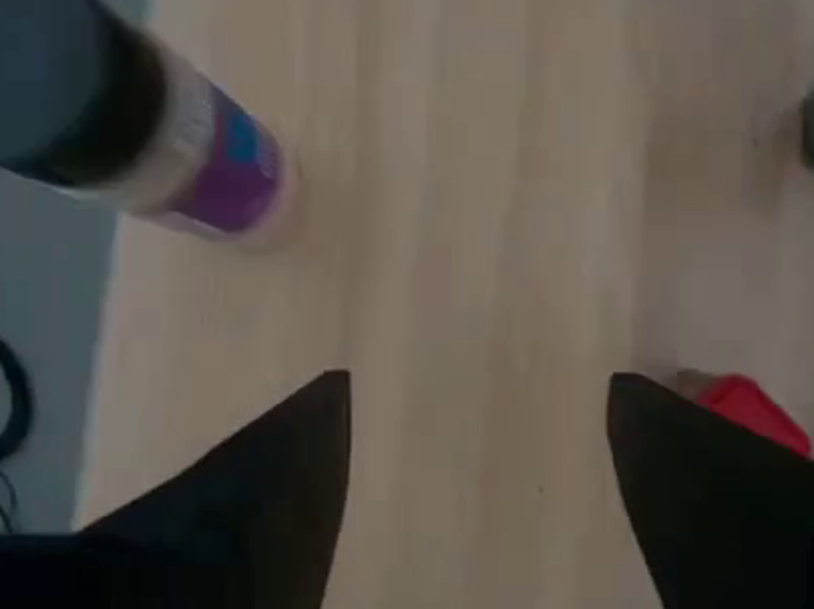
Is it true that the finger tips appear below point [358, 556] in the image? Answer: No.
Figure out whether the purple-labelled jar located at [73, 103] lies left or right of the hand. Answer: It's left for the purple-labelled jar located at [73, 103].
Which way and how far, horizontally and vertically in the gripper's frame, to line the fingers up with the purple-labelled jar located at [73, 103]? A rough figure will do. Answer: Move 8 centimetres left and 5 centimetres up.
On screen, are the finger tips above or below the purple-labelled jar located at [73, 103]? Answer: In the image, the finger tips are below the purple-labelled jar located at [73, 103].
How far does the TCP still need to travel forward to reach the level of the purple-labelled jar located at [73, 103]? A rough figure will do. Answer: The purple-labelled jar located at [73, 103]: 4 centimetres.
